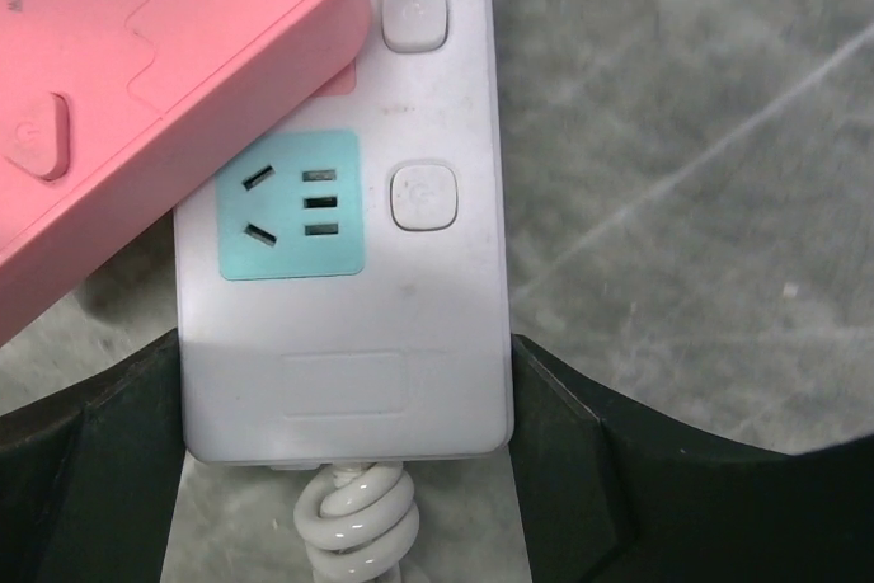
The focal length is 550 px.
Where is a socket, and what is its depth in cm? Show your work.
Pixel: (290, 198)
Edges: (285, 133), (293, 278)
Apparent span = √((293 − 285)² + (278 − 133)²) = 145 px
Real span ≈ 3.4 cm
Distance from the camera = focal length × real span ÷ apparent span = 550 × 3.4 ÷ 145 = 12.9 cm
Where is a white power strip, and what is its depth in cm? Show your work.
Pixel: (342, 230)
Edges: (177, 263), (503, 246)
Apparent span = √((503 − 177)² + (263 − 246)²) = 326 px
Real span ≈ 7.6 cm
Distance from the camera = focal length × real span ÷ apparent span = 550 × 7.6 ÷ 326 = 12.8 cm
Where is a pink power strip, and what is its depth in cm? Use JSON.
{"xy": [47, 99], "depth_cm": 9.9}
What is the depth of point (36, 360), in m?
0.170
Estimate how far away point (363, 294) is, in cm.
12.8
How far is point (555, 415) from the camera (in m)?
0.103
